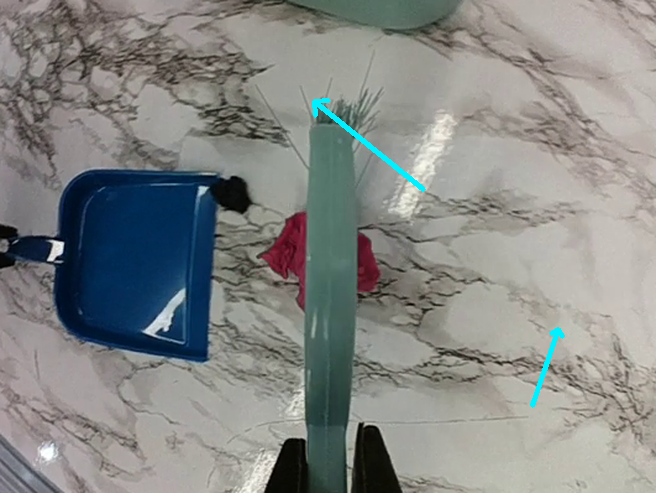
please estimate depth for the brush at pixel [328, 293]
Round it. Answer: Looks like 8 centimeters.
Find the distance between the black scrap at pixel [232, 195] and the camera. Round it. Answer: About 27 centimeters from the camera.
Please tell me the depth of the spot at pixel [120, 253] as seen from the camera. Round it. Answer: The camera is 28 centimeters from the spot at pixel [120, 253].
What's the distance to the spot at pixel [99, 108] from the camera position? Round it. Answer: 29 centimeters, roughly.
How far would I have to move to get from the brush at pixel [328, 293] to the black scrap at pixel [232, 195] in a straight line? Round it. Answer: ~21 centimeters
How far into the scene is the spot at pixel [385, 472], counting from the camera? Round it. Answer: Around 7 centimeters.
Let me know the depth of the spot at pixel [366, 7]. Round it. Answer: 22 centimeters from the camera.
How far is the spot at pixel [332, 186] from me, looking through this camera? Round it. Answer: Depth: 9 centimeters.
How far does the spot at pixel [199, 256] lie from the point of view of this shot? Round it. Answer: That's 28 centimeters.
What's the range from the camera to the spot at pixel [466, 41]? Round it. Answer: The camera is 25 centimeters from the spot at pixel [466, 41].
